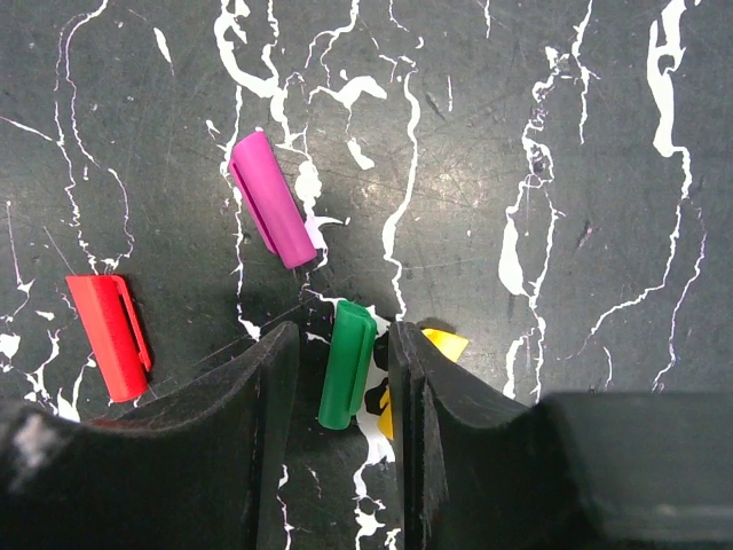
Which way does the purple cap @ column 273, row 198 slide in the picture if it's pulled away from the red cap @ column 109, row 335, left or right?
right
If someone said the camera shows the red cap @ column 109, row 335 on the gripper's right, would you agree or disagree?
disagree
